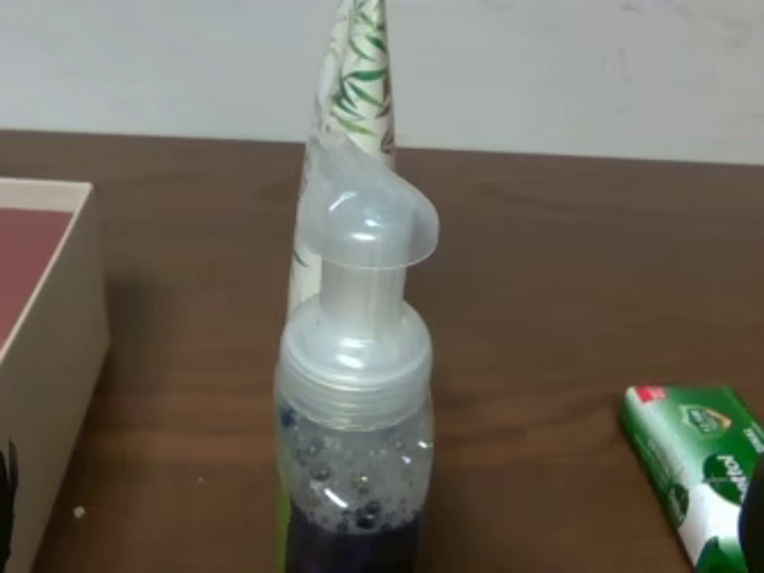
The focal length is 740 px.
Q: If this image were split down the middle into two tiles, which tile would lack the green packet located at x=696, y=434, right or left?
Options: left | right
A: left
Q: In a camera coordinate system whose z axis points into the scene, would the green packet located at x=696, y=434 sit at a lower z than the bottle located at x=352, y=380?
Options: yes | no
A: no
Q: Would the green packet located at x=696, y=434 lead if the green packet located at x=696, y=434 and the bottle located at x=352, y=380 got reeled in toward the camera together?
Options: no | yes
A: no
Q: Suppose the photo fades out column by column, beginning on the left. Is the green packet located at x=696, y=434 gone before the middle of the picture?
Options: yes | no
A: no
